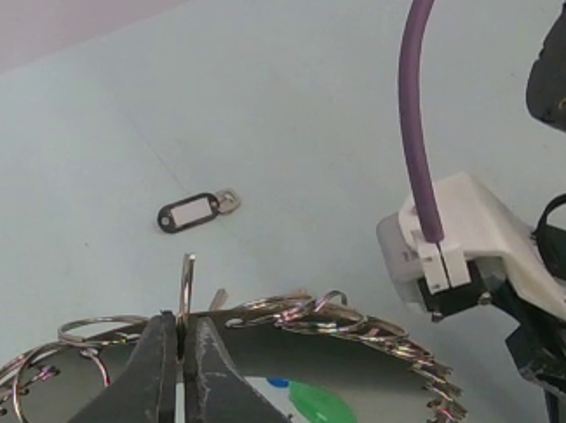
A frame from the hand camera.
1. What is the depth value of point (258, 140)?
It's about 22.8 inches away.
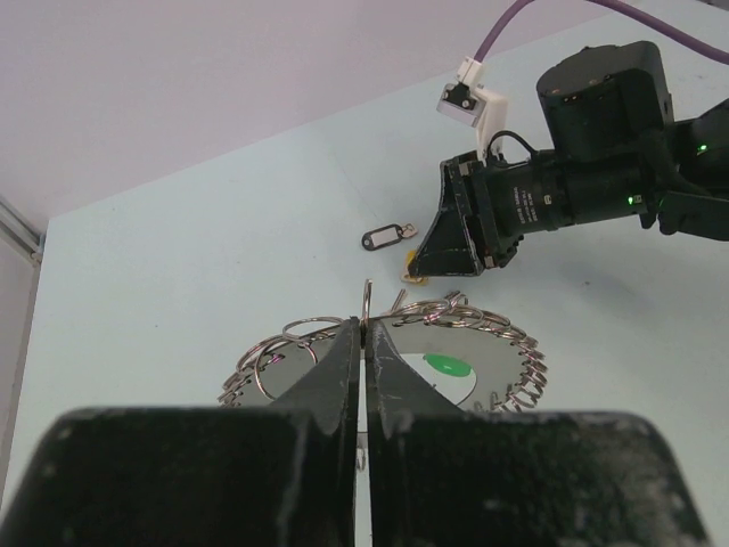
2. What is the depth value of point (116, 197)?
It's about 26.1 inches away.
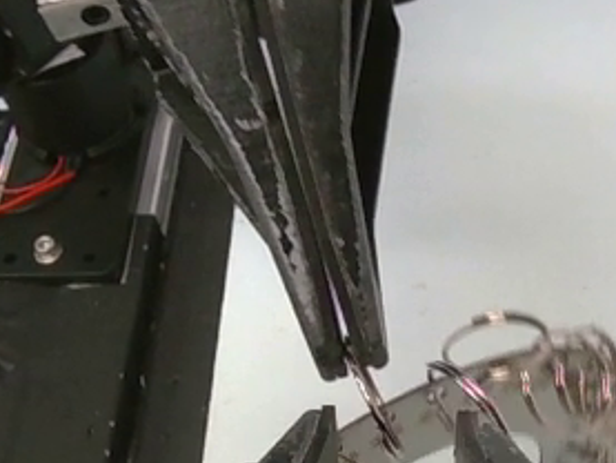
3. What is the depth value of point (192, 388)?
It's about 16.3 inches away.
